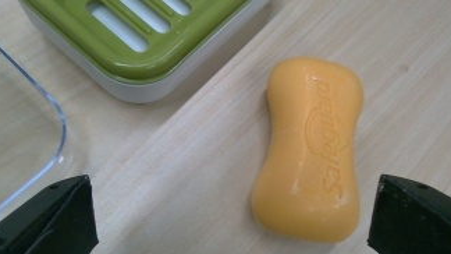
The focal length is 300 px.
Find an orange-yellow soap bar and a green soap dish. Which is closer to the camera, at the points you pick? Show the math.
Orange-yellow soap bar: at (305, 197), depth ≈ 13.1 cm
Green soap dish: at (141, 43), depth ≈ 16.1 cm
Comparison: 13.1 < 16.1
Closer to the camera: orange-yellow soap bar
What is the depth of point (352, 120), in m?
0.145
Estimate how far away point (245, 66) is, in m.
0.180
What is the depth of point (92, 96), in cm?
15.8
